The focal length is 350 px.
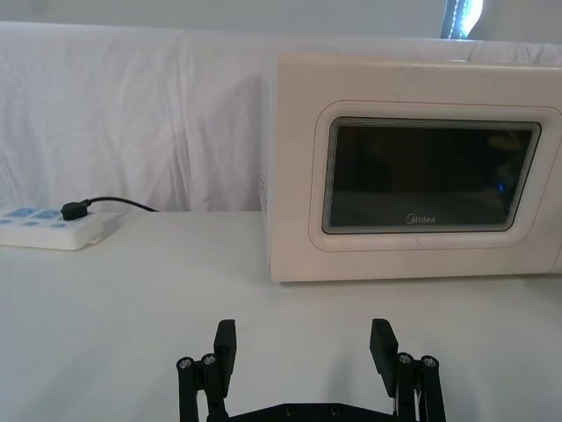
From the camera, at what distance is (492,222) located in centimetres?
39.8

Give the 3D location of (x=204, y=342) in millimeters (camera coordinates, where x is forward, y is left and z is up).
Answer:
(318, 73, -120)

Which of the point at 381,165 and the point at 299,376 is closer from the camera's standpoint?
the point at 299,376

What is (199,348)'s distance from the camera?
1.018 ft

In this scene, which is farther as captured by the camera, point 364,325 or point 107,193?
point 107,193

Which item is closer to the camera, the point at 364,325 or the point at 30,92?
the point at 364,325

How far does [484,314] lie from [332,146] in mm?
240

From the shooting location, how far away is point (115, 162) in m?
0.643

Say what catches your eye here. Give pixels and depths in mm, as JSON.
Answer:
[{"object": "power strip", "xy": [48, 227], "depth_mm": 470}]

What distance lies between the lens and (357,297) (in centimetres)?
38.9

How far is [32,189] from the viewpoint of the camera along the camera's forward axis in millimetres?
645

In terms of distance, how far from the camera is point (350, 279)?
1.303ft

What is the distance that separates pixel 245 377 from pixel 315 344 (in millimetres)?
72

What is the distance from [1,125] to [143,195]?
10.25 inches

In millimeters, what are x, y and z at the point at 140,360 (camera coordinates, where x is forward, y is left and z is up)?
(295, 123, -128)

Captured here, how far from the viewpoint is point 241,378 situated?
28.1 centimetres

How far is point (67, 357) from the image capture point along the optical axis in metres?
0.296

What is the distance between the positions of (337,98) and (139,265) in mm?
316
